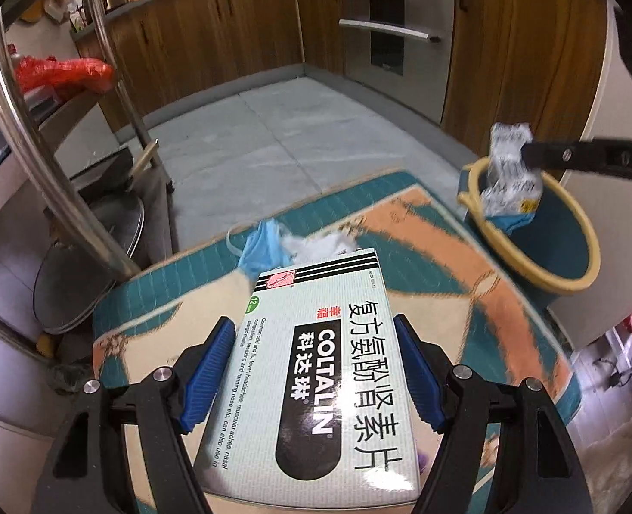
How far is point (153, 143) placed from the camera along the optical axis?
55.7cm

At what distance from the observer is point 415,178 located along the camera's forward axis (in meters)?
0.37

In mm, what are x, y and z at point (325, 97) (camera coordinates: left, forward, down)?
(-51, 1131, -781)

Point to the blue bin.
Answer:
[572,269]

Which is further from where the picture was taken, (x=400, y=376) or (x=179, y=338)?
(x=179, y=338)

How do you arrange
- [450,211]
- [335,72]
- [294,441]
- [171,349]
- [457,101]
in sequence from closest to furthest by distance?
1. [294,441]
2. [171,349]
3. [450,211]
4. [457,101]
5. [335,72]

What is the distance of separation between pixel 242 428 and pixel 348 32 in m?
1.25

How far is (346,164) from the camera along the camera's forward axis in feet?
2.55

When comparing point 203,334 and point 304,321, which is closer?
point 304,321

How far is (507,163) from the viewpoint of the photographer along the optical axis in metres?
0.14

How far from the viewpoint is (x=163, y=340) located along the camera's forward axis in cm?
24.7

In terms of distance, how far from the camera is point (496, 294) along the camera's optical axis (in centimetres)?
24.5

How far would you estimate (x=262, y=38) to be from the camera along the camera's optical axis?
1082 millimetres

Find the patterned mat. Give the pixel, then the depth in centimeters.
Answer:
(463, 282), 26.1 centimeters

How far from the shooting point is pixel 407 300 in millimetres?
259

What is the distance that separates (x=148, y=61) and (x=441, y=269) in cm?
156.6

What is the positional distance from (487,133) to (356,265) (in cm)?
69.2

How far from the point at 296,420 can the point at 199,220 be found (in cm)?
70.6

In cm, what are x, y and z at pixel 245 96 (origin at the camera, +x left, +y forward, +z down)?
(39.0, 124.6, -89.2)
